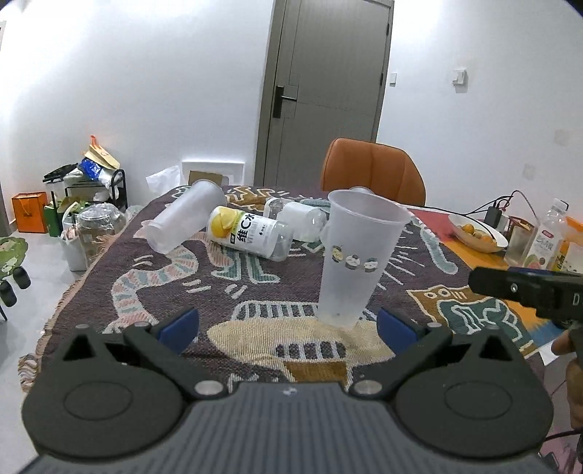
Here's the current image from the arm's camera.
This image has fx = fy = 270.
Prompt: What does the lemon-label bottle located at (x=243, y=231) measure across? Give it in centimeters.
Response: 5.7 centimeters.

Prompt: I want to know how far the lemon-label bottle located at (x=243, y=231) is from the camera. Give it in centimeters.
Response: 39.3 centimeters.

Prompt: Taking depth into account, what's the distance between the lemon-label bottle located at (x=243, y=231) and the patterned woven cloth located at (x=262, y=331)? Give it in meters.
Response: 0.160 meters.

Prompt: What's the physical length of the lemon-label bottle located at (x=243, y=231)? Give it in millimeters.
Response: 131 millimeters.

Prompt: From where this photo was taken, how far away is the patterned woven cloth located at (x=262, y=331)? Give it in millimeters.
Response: 288 millimeters.

